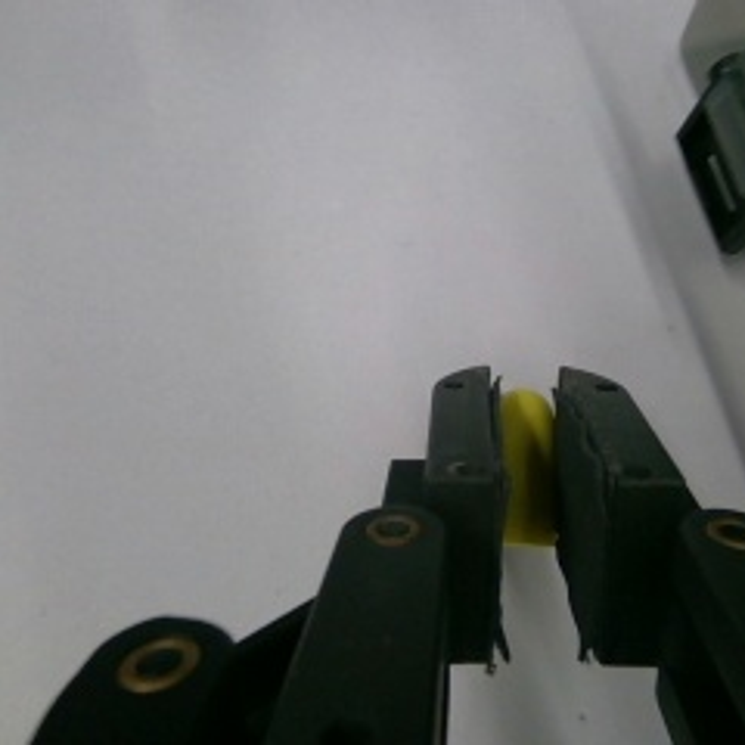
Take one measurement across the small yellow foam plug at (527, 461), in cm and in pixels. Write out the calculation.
Real size ≈ 2.0 cm
Opposite edges: (526, 392), (530, 544)
Apparent size = √((530 - 526)² + (544 - 392)²) = 152 px
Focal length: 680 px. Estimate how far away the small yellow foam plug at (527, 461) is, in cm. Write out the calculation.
Depth = focal length × real size / apparent size = 680 × 2.0 / 152 = 8.9 cm
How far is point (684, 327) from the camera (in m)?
0.133
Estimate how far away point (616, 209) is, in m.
0.139
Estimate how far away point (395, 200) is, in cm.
14.0
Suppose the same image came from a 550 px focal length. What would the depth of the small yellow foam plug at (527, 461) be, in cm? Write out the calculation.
Depth = focal length × real size / apparent size = 550 × 2.0 / 152 = 7.2 cm
